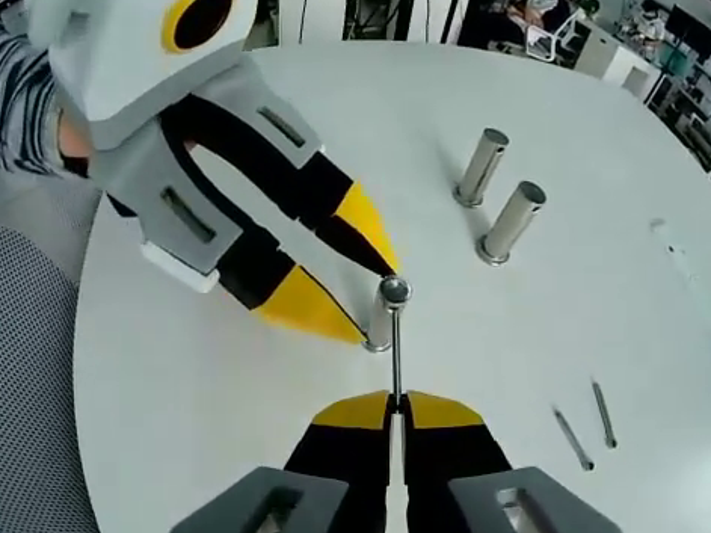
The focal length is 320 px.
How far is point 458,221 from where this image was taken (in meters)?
0.230

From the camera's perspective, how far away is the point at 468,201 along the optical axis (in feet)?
0.774

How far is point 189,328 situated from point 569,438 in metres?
0.245

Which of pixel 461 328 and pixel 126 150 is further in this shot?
pixel 461 328

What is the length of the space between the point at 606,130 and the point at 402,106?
366mm

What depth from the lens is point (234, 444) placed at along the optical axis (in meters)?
0.142

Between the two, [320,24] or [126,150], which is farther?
[320,24]

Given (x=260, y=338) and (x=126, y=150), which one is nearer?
(x=126, y=150)

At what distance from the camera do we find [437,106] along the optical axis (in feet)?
1.049

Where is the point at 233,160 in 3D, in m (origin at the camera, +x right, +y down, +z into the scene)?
(-0.055, -0.046, 0.130)

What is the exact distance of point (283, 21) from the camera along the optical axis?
147.5cm

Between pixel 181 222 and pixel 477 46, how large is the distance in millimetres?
2400

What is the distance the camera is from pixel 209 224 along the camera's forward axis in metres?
0.104

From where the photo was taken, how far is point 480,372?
0.171 meters

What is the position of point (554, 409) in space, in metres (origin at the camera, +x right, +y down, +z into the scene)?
(0.122, 0.092, 0.157)

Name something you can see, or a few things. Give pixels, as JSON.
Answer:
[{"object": "thin cotter pin", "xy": [394, 352]}]

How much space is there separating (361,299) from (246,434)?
4.07 inches

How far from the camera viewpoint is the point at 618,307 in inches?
7.77
